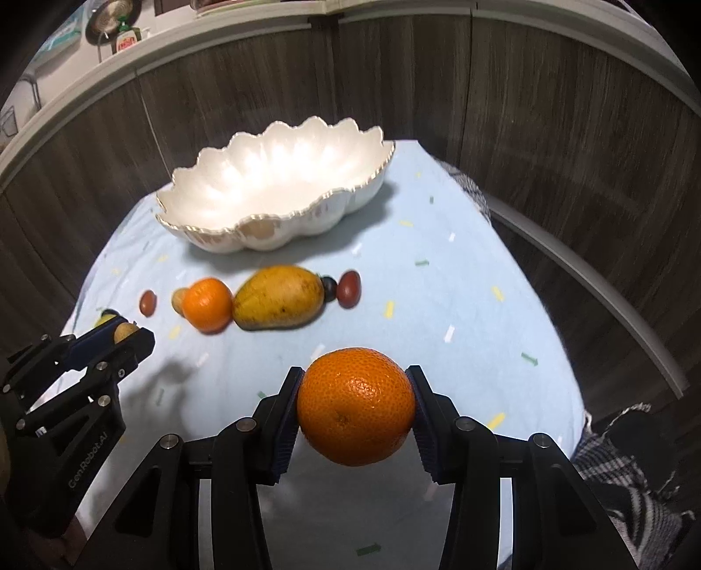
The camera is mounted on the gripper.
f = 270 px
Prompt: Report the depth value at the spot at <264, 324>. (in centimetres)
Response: 19.4

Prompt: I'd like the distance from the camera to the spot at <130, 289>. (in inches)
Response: 9.6

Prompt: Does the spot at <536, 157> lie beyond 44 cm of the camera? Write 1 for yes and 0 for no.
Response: 0

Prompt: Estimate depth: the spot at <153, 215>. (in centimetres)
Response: 34.1

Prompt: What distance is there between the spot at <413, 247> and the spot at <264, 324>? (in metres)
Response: 0.152

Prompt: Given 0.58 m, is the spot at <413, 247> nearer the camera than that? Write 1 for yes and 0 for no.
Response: 1

